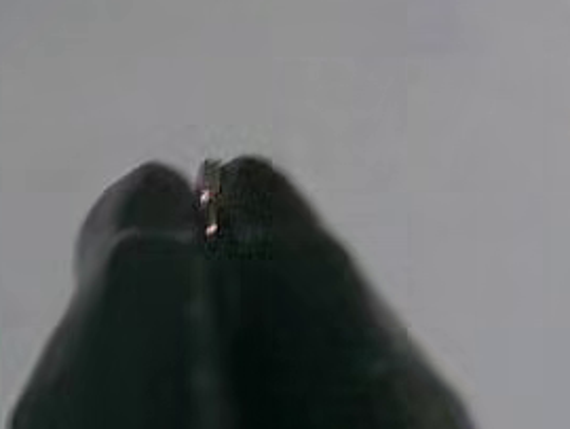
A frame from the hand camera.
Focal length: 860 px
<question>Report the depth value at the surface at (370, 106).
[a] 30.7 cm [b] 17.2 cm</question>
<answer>[a] 30.7 cm</answer>
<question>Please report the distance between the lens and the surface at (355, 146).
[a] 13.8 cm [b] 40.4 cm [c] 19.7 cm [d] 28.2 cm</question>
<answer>[d] 28.2 cm</answer>
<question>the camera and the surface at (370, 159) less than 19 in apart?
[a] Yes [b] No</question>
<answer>[a] Yes</answer>
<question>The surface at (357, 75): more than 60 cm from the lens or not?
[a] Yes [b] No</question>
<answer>[b] No</answer>
